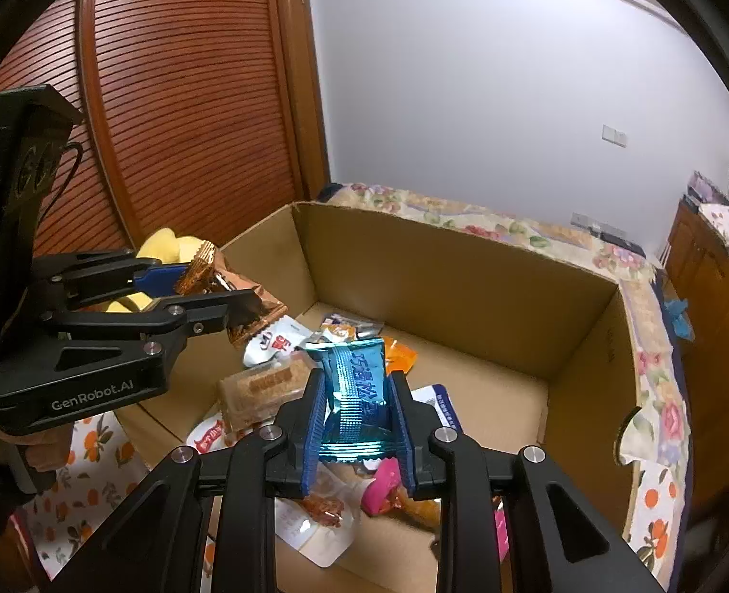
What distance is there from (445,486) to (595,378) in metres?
0.166

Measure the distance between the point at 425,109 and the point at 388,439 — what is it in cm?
193.5

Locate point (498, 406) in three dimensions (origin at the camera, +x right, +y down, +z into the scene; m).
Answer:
(0.119, 0.096, 0.229)

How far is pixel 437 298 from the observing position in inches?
10.13

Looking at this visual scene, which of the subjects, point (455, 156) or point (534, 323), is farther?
point (455, 156)

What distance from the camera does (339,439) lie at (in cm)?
9.9

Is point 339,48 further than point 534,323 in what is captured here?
Yes

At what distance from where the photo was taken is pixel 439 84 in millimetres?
1398

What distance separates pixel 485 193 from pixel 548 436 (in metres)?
1.846

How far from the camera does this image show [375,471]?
174 millimetres

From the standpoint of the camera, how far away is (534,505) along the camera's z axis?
45mm

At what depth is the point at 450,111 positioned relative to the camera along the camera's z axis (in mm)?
1490

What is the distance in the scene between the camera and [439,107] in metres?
1.502

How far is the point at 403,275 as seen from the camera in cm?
26.2

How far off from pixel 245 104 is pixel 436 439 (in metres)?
1.064

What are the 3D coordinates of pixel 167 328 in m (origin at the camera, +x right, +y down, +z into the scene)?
(-0.076, 0.012, 0.096)

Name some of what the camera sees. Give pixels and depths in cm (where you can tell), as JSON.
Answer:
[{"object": "orange packet", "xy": [401, 357], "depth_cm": 26.3}, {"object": "open cardboard box", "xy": [459, 290], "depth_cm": 24.0}, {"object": "shiny blue snack packet", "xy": [356, 391], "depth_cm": 11.0}, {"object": "clear-wrapped brown biscuit bar", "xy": [260, 391]}, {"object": "pink packet", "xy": [384, 487], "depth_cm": 16.6}, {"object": "orange-print cloth", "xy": [90, 448]}]
